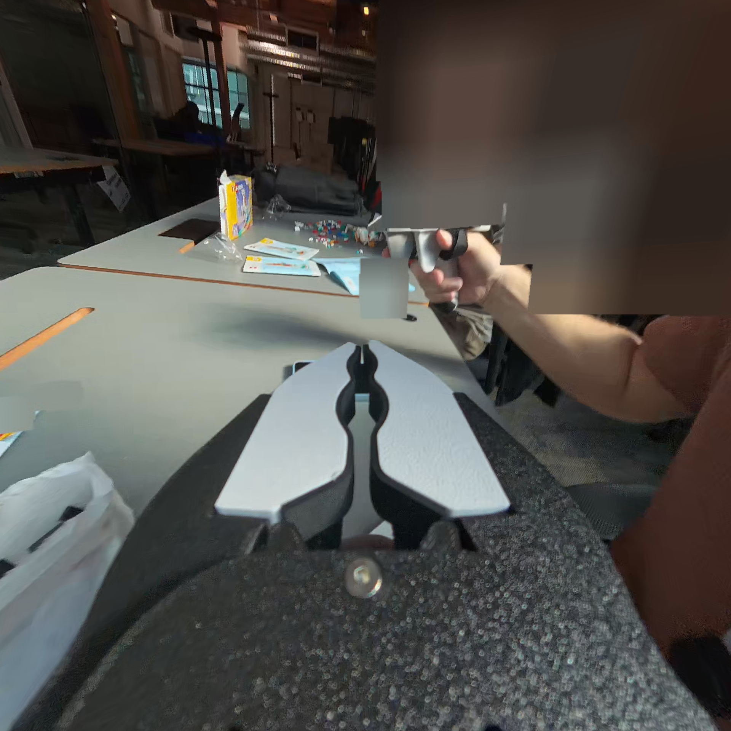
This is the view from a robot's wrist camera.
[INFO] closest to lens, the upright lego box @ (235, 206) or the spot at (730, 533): the spot at (730, 533)
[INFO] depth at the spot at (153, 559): 5.6cm
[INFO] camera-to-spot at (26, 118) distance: 393.0cm
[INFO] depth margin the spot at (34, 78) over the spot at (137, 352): 347.8cm
